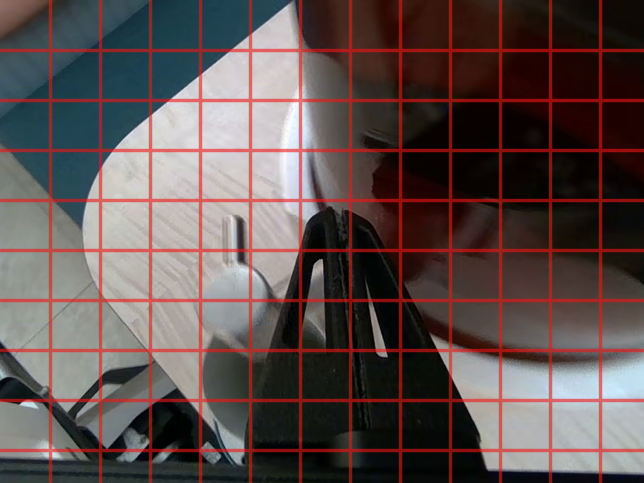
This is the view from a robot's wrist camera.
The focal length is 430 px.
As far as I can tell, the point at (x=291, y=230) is 430 millimetres from the camera.
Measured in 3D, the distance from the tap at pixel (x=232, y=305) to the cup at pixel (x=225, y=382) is 120 millimetres.
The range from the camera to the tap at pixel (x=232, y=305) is 138 millimetres.
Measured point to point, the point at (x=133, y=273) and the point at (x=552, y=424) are 395 millimetres apart.
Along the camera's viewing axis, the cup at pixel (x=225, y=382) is 240 millimetres out.
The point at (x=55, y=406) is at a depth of 456 millimetres.
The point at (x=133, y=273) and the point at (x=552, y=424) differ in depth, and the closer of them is the point at (x=552, y=424).
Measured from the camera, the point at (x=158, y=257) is 435 millimetres away.
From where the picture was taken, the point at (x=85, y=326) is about 1281 millimetres away.
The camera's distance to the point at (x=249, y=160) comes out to 469 millimetres.
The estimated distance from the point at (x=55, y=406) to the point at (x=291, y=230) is 328 millimetres.
